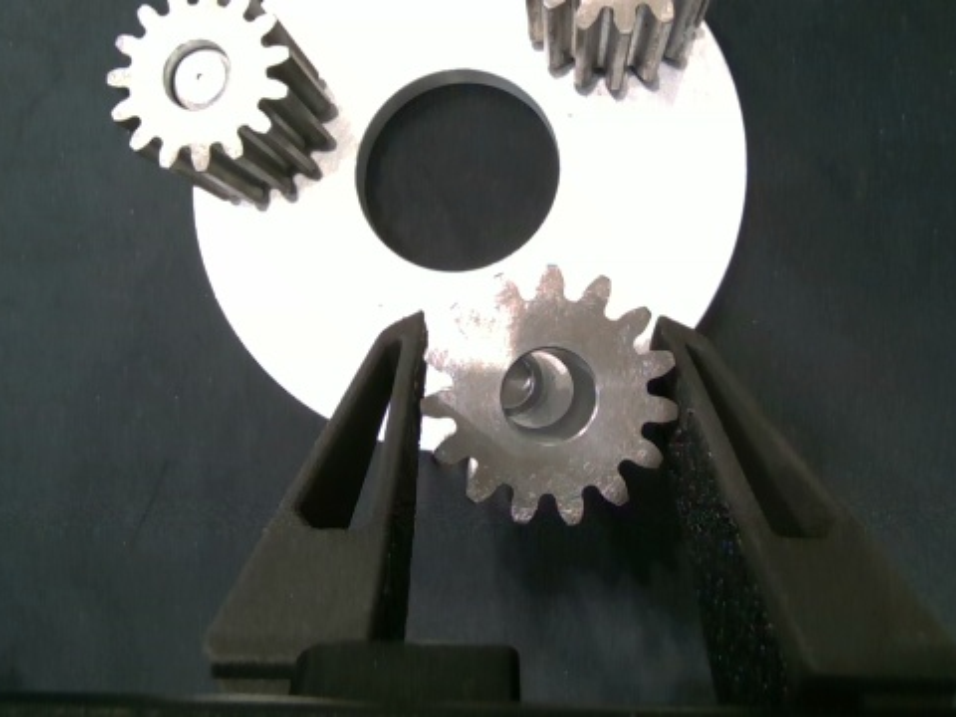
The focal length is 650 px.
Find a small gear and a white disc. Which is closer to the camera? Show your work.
Small gear: pixel (606, 36), depth ~ 13.6 cm
White disc: pixel (313, 285), depth ~ 15.9 cm
Depths: 13.6 < 15.9
Closer: small gear
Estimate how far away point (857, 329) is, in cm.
15.8
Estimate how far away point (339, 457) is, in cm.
8.8
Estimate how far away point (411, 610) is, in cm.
16.6
